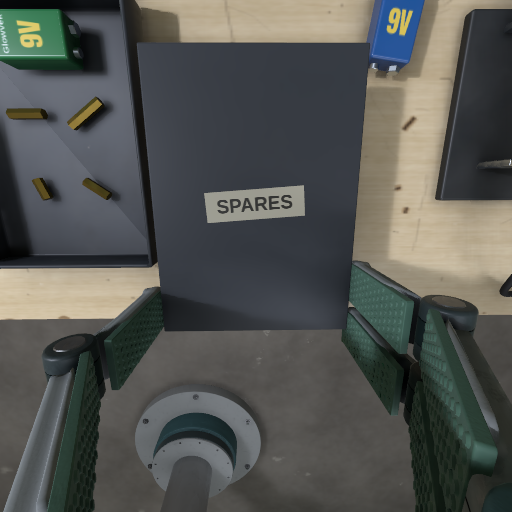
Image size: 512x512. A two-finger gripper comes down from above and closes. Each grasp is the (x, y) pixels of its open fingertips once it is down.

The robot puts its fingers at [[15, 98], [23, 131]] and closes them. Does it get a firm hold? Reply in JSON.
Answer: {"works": true}

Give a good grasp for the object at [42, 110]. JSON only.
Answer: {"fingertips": [[25, 91], [34, 137]]}

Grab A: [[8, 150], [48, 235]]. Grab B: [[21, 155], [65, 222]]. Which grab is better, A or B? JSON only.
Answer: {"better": "B", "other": "misses"}

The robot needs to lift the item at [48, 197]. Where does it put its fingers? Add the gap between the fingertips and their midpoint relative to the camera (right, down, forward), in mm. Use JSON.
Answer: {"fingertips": [[29, 163], [60, 214]], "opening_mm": 40, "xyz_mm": [-156, -49, 195]}

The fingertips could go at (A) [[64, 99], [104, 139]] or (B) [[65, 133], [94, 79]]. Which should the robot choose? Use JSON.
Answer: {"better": "A", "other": "slips"}

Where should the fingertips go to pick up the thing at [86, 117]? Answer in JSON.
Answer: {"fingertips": [[73, 95], [103, 133]]}

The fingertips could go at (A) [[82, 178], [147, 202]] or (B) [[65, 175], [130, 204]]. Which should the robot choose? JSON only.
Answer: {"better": "B", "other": "blocked"}

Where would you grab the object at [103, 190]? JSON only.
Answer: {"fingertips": [[91, 205], [108, 171]]}

